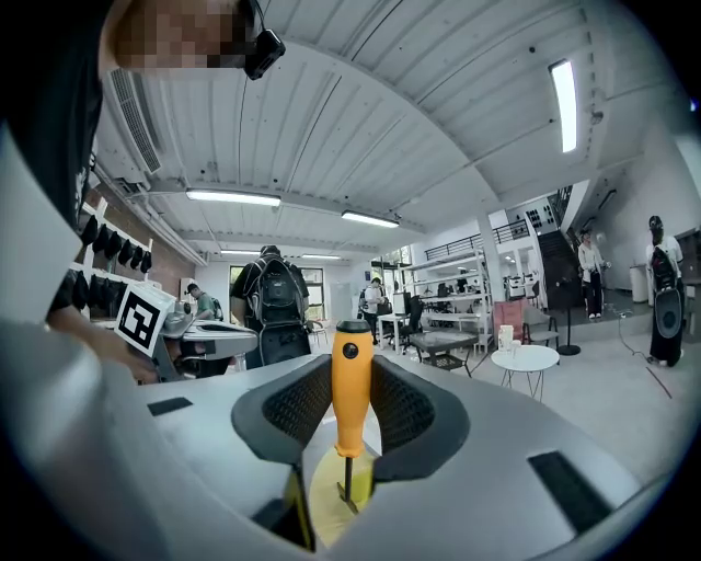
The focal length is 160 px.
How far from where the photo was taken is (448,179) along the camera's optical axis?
6.565 feet

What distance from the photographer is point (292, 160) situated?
6.108ft

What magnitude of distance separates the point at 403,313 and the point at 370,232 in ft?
7.794

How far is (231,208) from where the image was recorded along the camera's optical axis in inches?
105.14

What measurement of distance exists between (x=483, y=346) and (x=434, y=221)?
3.084 metres

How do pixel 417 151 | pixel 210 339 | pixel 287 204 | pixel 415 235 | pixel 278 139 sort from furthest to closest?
pixel 415 235 → pixel 287 204 → pixel 417 151 → pixel 278 139 → pixel 210 339

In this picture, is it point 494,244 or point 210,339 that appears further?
point 494,244

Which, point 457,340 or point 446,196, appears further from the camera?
point 446,196

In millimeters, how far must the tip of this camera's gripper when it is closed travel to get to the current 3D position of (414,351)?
3730

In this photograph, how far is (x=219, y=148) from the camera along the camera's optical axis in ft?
4.549

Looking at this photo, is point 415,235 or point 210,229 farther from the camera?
point 415,235

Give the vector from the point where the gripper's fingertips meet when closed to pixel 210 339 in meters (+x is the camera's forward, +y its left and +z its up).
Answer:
(0.057, 0.168, -0.026)

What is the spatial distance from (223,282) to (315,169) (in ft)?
16.471

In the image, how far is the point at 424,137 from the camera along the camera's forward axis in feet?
5.068

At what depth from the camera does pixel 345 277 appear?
5953mm

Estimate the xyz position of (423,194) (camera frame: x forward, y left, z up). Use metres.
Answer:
(2.354, -1.134, 1.284)

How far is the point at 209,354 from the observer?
0.521ft

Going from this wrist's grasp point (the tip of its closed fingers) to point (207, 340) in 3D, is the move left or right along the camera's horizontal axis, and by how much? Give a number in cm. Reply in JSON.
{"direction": "left", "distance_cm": 17.1}

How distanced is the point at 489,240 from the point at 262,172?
13.933 ft

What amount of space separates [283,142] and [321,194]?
44.94 inches

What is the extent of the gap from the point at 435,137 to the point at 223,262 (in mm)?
6462

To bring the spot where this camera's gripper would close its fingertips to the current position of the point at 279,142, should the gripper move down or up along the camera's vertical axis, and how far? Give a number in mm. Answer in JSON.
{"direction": "up", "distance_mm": 1605}

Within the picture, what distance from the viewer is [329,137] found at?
1.569 m

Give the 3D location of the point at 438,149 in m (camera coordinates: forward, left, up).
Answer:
(1.705, -1.132, 1.639)

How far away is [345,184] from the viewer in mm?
2444

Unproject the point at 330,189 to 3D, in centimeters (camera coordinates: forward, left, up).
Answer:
(253.9, 34.6, 142.6)

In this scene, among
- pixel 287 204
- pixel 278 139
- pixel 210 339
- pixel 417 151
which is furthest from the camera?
pixel 287 204
